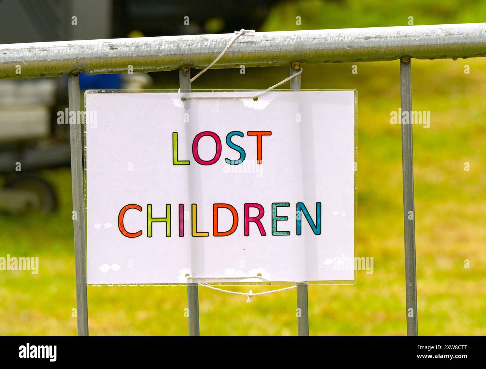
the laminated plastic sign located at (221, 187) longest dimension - 29.1 cm
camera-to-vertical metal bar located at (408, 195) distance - 91.8 cm
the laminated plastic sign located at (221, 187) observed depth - 91.0 cm
